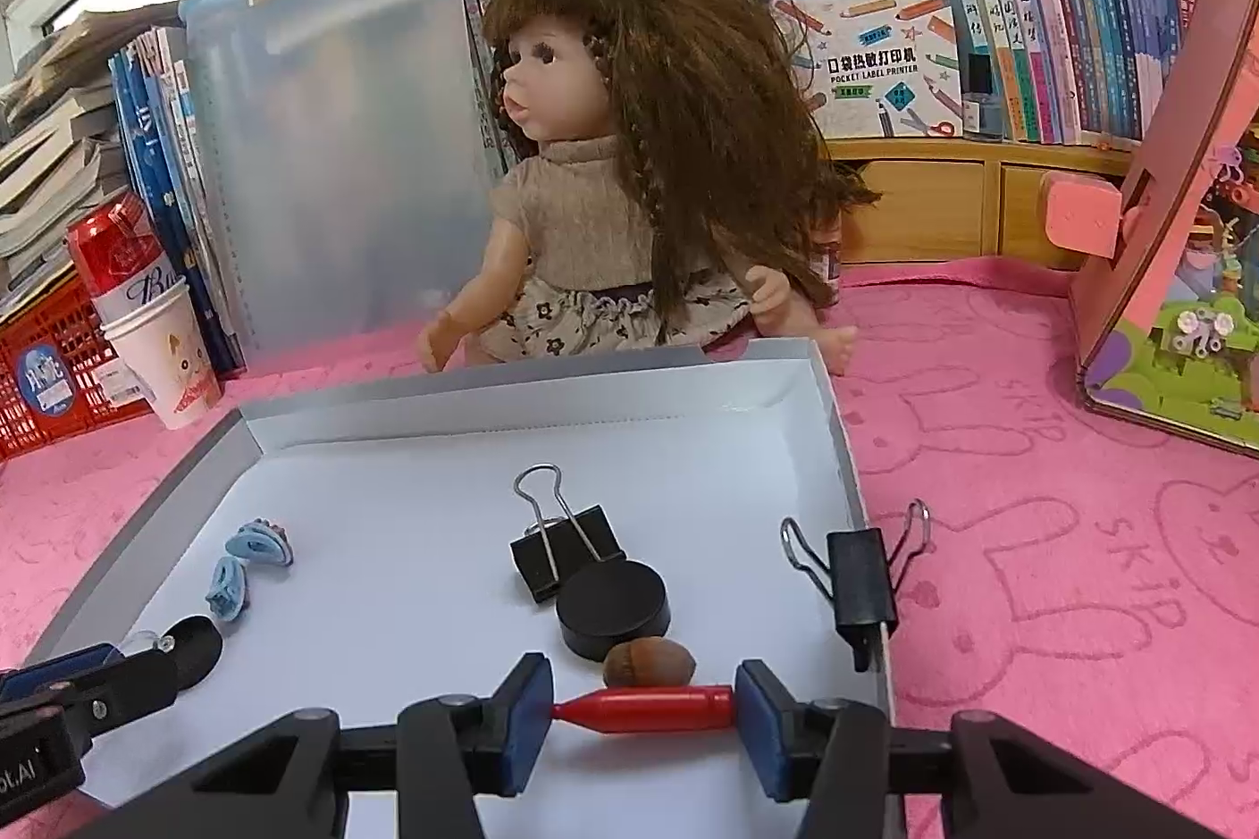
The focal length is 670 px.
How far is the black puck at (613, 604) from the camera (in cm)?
19.7
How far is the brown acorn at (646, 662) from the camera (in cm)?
18.2
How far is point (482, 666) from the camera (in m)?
0.197
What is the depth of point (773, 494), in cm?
23.7
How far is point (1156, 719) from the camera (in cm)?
14.2
